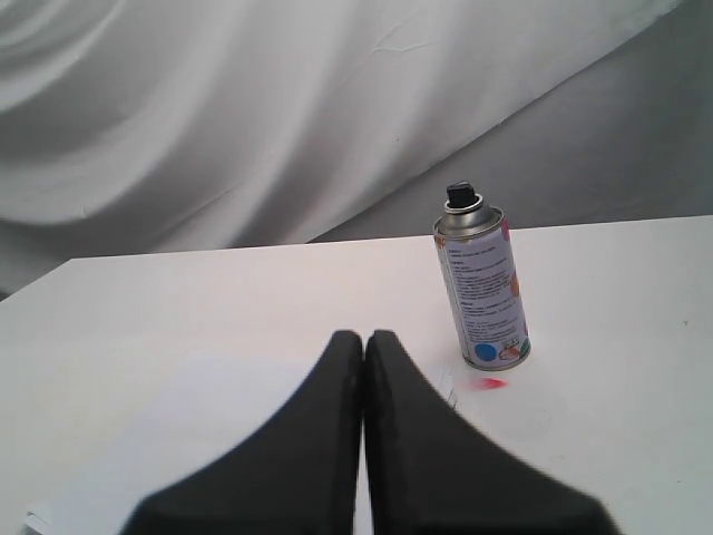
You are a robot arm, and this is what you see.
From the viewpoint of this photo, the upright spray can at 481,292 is 446 mm away.
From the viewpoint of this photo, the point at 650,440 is 371 mm away.
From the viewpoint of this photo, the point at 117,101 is 1183 mm away.
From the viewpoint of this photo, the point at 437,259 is 693 mm away.
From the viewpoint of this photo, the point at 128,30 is 1082 mm away.
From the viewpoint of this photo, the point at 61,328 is 824 mm away.
